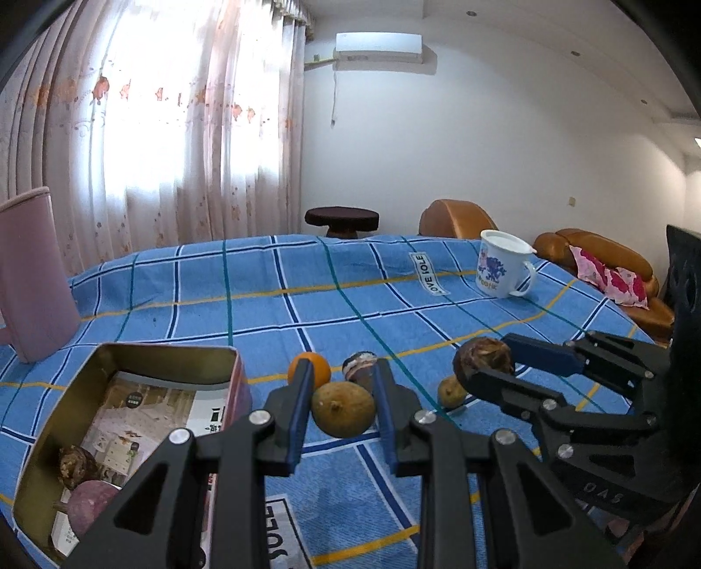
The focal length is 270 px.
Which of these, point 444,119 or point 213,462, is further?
point 444,119

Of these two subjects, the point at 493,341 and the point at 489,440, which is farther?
the point at 493,341

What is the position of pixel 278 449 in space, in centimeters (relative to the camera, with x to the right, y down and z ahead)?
(-1.9, 4.4, 6.8)

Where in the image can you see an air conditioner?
(380, 48)

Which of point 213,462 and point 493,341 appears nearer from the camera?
point 213,462

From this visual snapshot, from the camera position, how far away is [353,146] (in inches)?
86.89

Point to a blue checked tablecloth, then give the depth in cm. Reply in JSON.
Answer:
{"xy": [263, 285], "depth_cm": 36.1}

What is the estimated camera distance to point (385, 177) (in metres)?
2.279

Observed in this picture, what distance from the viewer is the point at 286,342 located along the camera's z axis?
27.2cm

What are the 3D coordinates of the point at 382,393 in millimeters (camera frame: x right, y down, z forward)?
(15, 34, 93)

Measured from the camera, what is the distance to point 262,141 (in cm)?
170.5

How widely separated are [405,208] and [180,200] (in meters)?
1.925

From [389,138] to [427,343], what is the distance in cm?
240.7

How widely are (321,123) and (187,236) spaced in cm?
175.4

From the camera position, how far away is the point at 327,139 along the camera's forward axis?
2211 millimetres

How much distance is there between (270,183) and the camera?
1.904 m

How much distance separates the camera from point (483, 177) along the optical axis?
2083 mm

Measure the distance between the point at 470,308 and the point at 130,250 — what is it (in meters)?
1.204

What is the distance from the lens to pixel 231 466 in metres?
0.055

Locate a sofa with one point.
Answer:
[612, 251]
